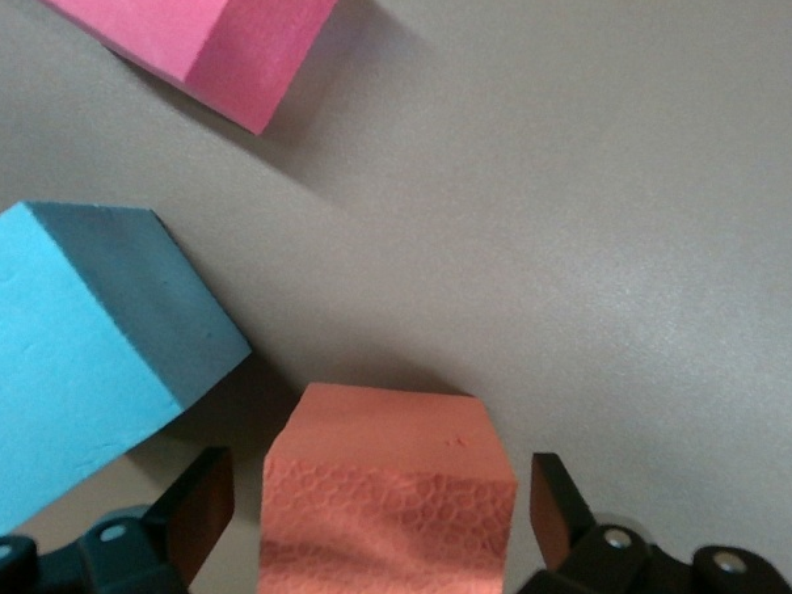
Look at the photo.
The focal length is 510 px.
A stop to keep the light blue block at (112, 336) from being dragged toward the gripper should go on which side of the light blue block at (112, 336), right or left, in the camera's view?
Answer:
Right
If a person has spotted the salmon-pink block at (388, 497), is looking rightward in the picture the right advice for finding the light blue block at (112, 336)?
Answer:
No
